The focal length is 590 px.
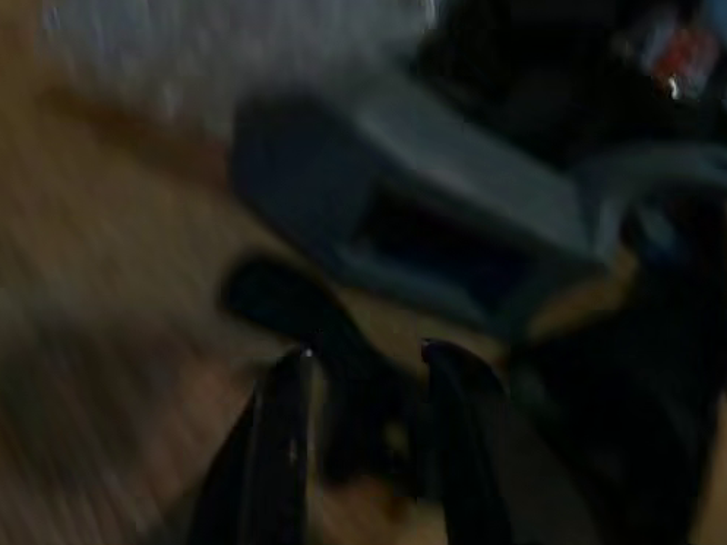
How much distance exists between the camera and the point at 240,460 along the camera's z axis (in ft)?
0.254

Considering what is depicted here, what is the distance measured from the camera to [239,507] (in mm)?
71

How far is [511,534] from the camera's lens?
67mm

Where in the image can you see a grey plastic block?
(419,214)

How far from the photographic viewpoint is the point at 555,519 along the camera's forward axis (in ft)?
0.228
